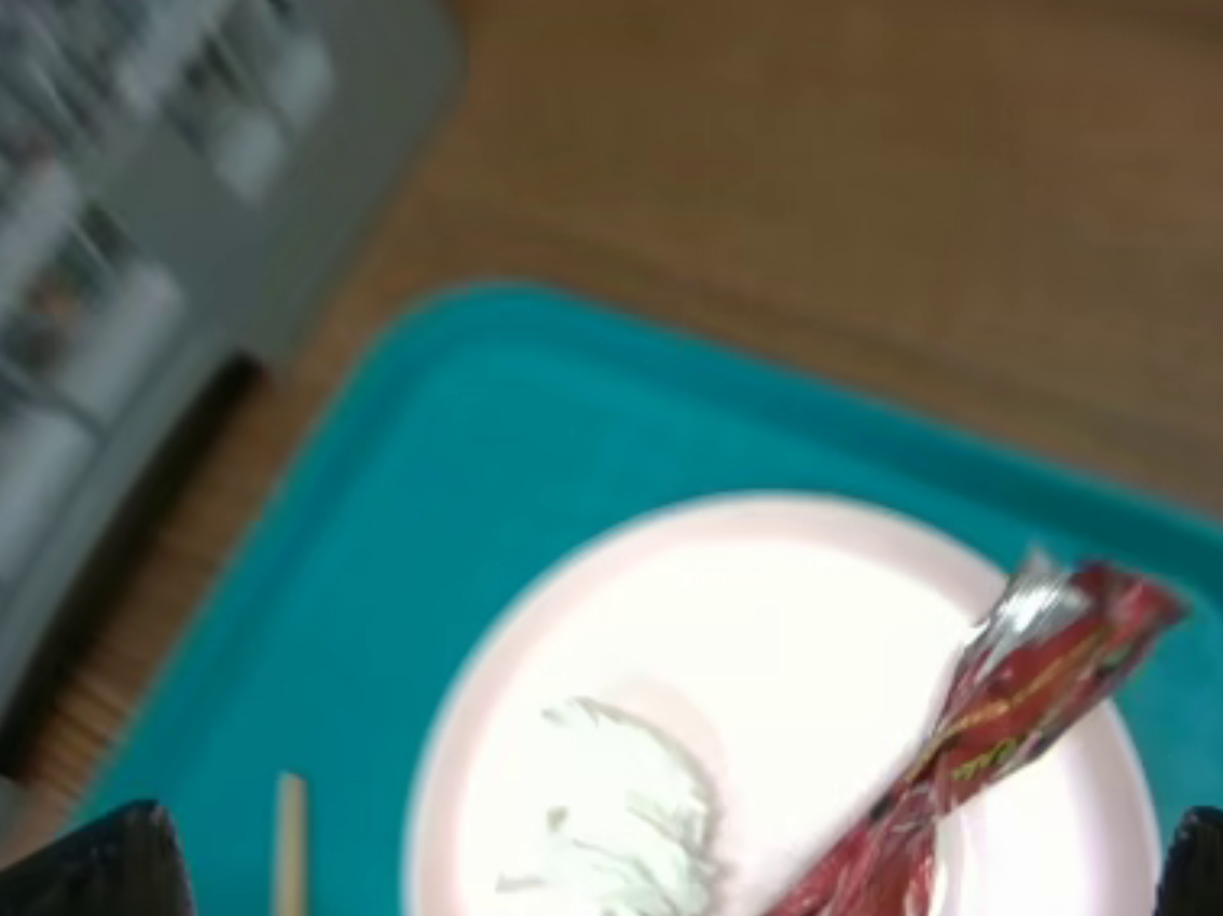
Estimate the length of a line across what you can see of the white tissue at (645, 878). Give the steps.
Physical size ≈ 4.6 cm
Edge pixels: (539, 888), (713, 872)
Apparent size = √((713 - 539)² + (888 - 872)²) = 175 px
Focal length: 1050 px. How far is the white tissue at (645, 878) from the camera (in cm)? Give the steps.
Depth = focal length · physical size / apparent size = 1050 · 4.6 / 175 = 27.6 cm
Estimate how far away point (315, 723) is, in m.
0.311
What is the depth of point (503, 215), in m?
0.380
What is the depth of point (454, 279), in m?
0.372
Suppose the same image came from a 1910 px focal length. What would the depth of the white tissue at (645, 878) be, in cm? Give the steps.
Depth = focal length · physical size / apparent size = 1910 · 4.6 / 175 = 50.2 cm
